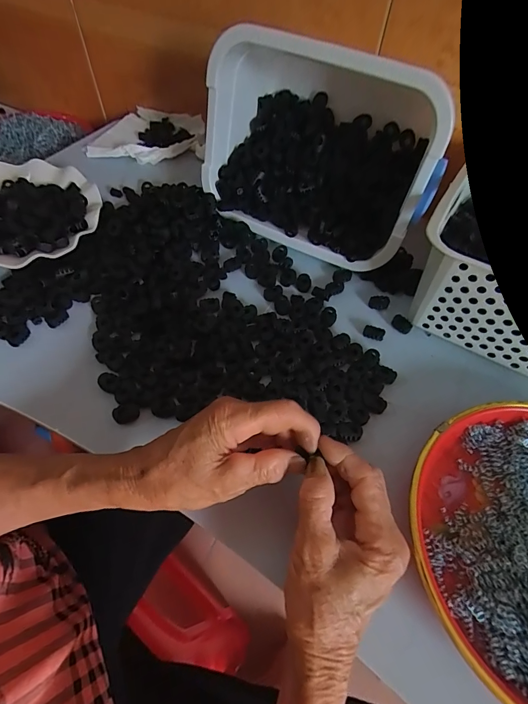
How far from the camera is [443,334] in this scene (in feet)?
1.219

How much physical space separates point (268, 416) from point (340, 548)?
9.0 cm

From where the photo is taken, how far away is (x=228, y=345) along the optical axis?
1.174ft

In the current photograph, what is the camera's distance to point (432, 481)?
0.302 metres

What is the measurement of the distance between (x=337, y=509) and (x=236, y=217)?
1.154 ft

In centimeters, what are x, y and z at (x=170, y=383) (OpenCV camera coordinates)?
(-8.8, 3.0, 34.0)

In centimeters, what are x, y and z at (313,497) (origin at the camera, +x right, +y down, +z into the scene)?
(3.1, 9.1, 22.7)

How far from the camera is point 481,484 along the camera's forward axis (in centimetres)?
29.9

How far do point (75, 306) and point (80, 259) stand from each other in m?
0.057

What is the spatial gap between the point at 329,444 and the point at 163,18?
547 mm

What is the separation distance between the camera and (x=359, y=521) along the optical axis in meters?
0.230

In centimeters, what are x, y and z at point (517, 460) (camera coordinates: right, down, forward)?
(21.1, 9.0, 30.1)

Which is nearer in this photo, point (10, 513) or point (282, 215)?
point (10, 513)

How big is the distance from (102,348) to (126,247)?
13.0 cm

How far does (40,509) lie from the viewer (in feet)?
0.839

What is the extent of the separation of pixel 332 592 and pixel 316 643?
0.028m

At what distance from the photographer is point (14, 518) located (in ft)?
0.857

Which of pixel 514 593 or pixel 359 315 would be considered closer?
pixel 514 593

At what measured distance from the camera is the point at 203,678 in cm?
39.0

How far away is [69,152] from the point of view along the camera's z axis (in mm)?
533

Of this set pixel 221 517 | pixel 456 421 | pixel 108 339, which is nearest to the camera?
pixel 221 517

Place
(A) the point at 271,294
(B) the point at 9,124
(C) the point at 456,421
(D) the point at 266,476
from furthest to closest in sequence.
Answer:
(B) the point at 9,124
(A) the point at 271,294
(C) the point at 456,421
(D) the point at 266,476

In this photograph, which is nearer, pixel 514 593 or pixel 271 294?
pixel 514 593
